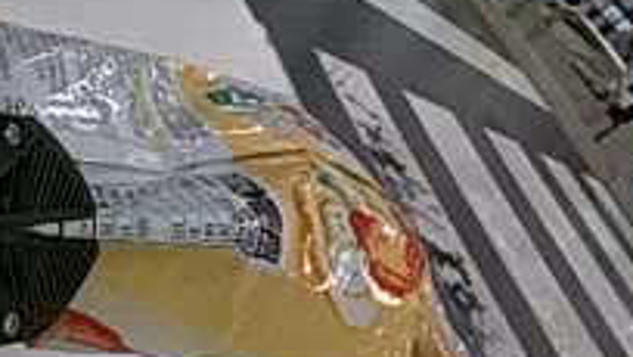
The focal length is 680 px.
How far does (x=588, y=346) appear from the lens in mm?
3214

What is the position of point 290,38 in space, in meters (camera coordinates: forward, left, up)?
(2.961, 0.117, 0.599)

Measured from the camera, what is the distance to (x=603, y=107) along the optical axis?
667.4 cm

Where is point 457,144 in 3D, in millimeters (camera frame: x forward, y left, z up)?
(3737, -770, 182)

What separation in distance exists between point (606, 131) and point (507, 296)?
13.693ft

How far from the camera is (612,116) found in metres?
6.676

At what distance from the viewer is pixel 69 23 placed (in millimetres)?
523

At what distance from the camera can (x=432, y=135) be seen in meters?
3.521

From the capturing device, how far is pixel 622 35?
12128 mm

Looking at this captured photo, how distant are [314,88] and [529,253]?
147.1 centimetres

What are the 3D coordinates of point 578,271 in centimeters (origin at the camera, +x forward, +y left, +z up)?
(387.0, -150.4, -54.0)

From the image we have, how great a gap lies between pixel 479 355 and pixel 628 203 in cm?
457.4

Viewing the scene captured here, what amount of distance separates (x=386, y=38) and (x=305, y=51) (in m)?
1.151

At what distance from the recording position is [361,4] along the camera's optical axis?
4100 mm

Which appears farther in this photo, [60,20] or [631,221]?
[631,221]

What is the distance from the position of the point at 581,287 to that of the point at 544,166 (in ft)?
4.501

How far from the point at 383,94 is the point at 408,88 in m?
0.396

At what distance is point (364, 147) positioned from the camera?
2785 millimetres

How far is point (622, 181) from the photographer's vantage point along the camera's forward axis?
6.459m
